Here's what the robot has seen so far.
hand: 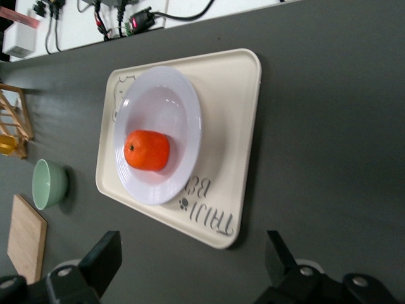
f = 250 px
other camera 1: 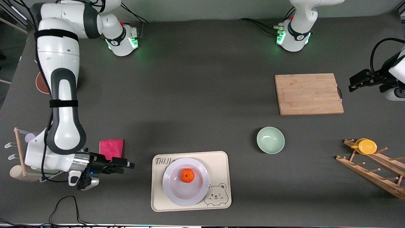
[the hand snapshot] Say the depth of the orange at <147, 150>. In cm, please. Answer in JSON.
{"estimate_cm": 37.1}
